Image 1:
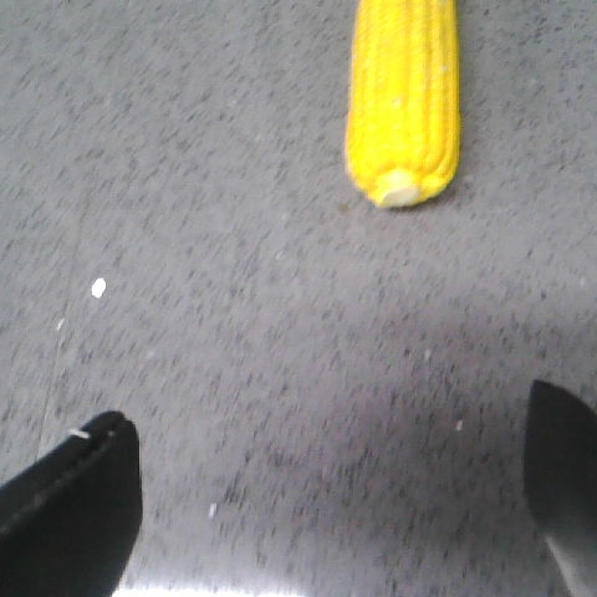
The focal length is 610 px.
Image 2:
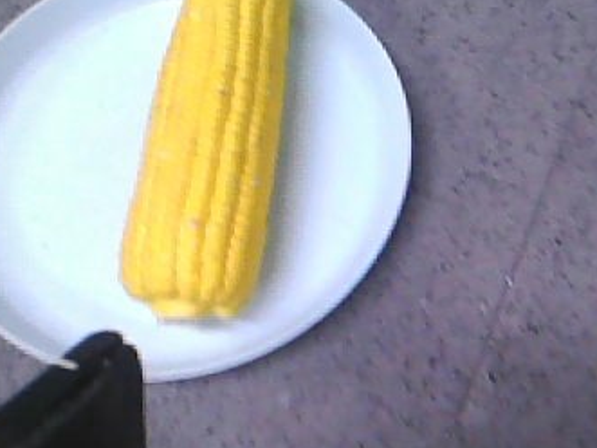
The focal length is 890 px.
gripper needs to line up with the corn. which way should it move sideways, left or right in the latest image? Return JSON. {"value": "left"}
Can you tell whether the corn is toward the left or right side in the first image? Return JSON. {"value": "right"}
